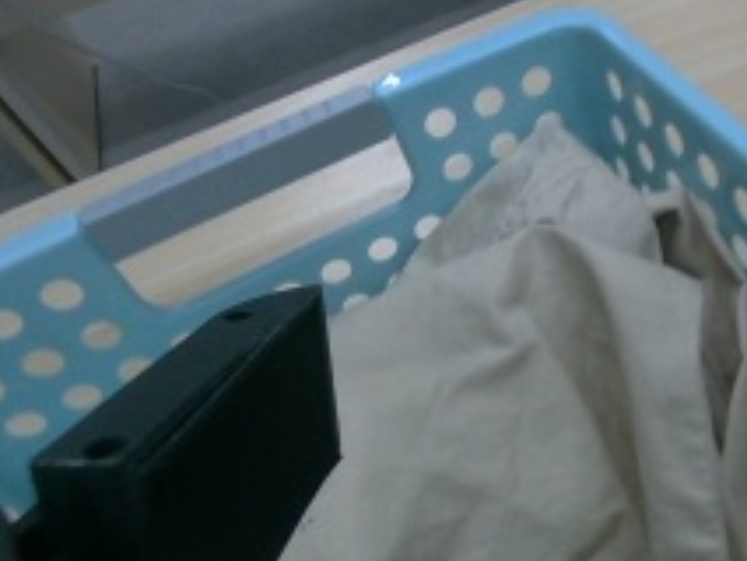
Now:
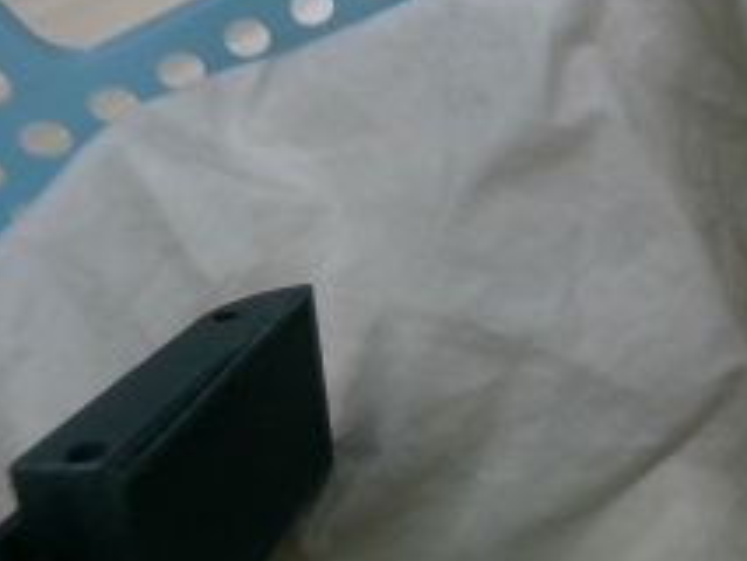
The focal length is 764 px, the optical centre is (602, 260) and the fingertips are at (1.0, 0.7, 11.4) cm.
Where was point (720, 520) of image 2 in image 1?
out of view
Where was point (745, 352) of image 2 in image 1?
[625, 501]
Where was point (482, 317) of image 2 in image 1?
[453, 473]
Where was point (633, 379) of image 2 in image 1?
[551, 517]
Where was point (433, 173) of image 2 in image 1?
[426, 389]
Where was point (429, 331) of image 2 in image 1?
[418, 482]
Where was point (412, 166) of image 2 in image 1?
[411, 387]
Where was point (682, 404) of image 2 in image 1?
[582, 536]
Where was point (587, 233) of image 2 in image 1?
[524, 421]
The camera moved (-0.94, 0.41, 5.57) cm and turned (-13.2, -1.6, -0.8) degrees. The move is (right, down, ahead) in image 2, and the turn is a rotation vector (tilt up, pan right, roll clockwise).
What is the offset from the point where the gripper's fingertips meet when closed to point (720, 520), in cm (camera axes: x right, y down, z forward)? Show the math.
In image 1: out of view, so can't triangulate
Depth ≈ 10.4 cm
Right of the camera = (x − centre x) × depth ÷ focal length = (720 − 602) × 10.4 ÷ 764 = 1.6 cm
Down from the camera = (y − centre y) × depth ÷ focal length = (520 − 260) × 10.4 ÷ 764 = 3.5 cm
From the fingertips = (right, down, depth) − fingertips = (1.6, 3.5, 10.4) − (1.0, 0.7, 11.4) = (0.6, 2.8, -1.0) cm
If I closed now, would that point be between the fingertips? no
